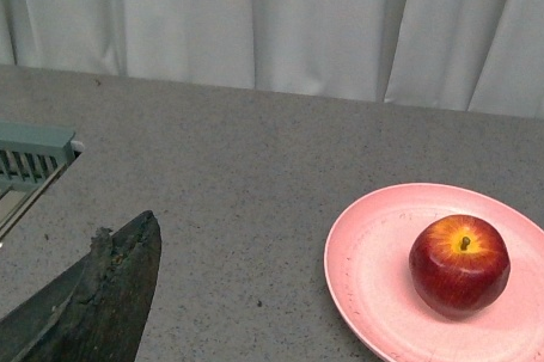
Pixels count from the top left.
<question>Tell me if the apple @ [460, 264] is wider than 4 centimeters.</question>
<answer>Yes</answer>
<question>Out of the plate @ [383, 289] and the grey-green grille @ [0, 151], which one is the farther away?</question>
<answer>The grey-green grille</answer>
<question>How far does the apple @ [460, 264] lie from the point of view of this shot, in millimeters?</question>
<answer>374 millimeters</answer>
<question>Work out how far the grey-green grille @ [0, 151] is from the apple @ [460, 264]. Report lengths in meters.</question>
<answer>0.584 meters</answer>
